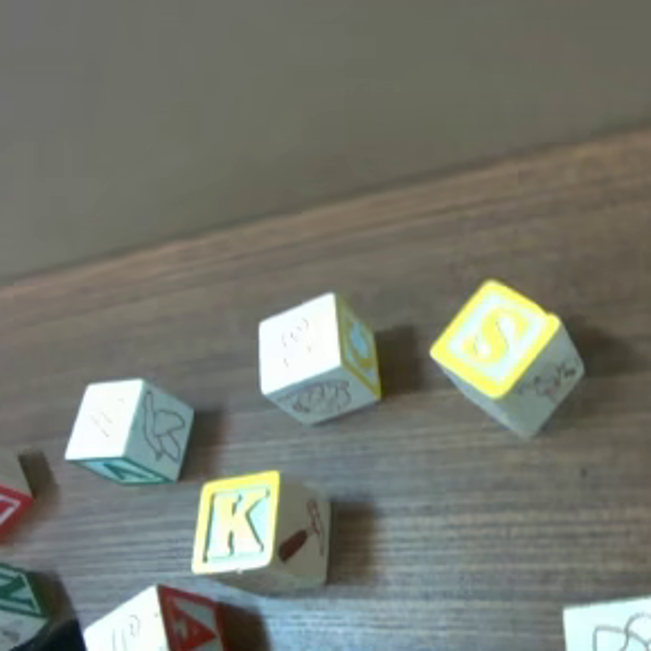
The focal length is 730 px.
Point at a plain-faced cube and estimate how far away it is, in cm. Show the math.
Position in the image: (134, 422)
Endpoints: (77, 414), (184, 448)
Size in the image = sqrt((184 - 77)^2 + (448 - 414)^2) = 112 px
Physical size: about 4.0 cm
Distance from the camera = focal length * physical size / size in the image = 730 * 4.0 / 112 = 26.1 cm
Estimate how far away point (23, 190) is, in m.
0.324
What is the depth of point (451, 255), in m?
0.273
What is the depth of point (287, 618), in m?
0.235
